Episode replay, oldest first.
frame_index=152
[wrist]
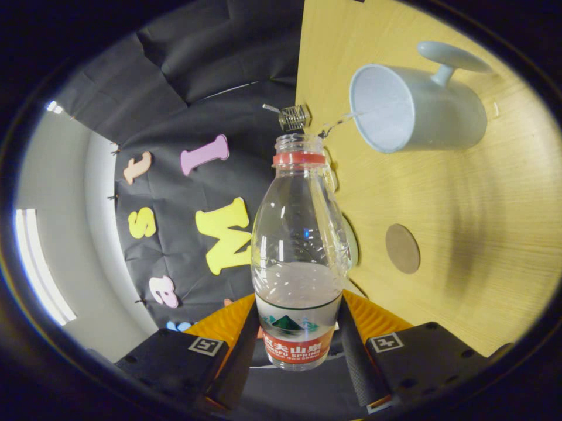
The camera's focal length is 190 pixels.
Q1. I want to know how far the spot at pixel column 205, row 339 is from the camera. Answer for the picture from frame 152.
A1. 2.5 inches.

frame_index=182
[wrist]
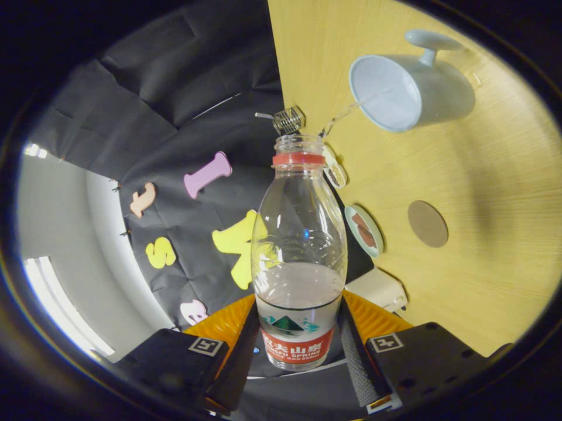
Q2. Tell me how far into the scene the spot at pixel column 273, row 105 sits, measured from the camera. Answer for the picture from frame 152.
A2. 35.3 inches.

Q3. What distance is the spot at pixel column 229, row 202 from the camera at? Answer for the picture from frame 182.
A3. 35.8 inches.

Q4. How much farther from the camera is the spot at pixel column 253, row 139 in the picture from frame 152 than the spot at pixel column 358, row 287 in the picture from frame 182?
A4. 12.2 inches.

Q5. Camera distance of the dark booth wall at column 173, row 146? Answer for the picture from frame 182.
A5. 38.8 inches.

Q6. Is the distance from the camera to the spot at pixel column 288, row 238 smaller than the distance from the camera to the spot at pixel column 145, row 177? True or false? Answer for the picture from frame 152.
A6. True.

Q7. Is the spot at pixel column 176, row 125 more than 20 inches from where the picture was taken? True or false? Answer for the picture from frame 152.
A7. True.

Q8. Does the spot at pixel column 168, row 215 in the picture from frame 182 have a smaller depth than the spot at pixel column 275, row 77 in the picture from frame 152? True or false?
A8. False.

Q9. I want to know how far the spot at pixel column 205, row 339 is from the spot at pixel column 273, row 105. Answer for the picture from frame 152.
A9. 43.5 inches.

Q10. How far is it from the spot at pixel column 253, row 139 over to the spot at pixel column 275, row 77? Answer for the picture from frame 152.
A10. 17.7 inches.

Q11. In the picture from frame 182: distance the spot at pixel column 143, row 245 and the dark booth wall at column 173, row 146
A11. 29.8 inches.

